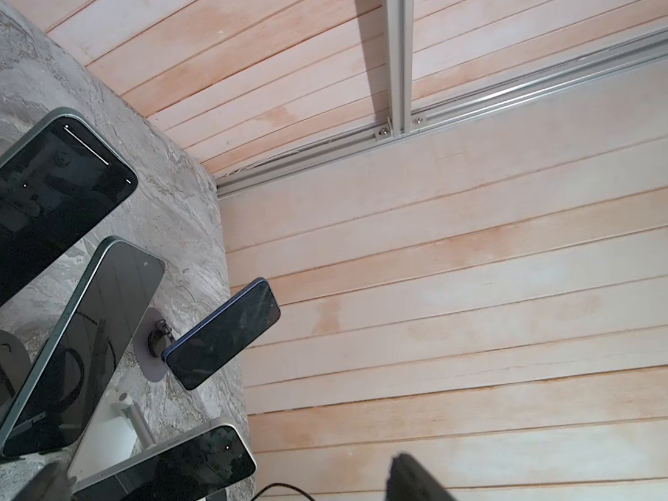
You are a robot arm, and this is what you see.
Relative to the camera, the surface at (x=607, y=205) sits at a depth of 79.6 cm.
The distance between the lens and the surface at (x=61, y=69) is 40.0 cm.
In this image, the depth of the surface at (x=651, y=105) is roughly 80.8 cm.
In camera coordinates, the surface at (x=589, y=67) has a depth of 80.5 cm.
The z-distance from the camera to the surface at (x=34, y=161) is 19.0 cm.
The distance from the camera to the surface at (x=156, y=243) comes out to 53.7 cm.
Measured point to point, the surface at (x=589, y=67) and the surface at (x=653, y=198) are 22.0 cm apart.
